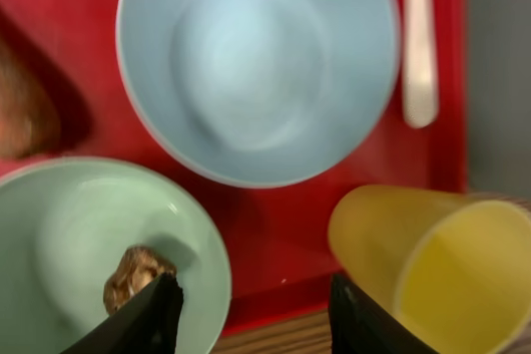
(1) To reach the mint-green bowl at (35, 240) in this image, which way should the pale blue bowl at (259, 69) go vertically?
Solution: down
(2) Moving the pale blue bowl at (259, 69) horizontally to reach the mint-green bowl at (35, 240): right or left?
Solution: left
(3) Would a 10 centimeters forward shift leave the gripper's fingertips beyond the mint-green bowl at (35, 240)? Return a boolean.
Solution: true
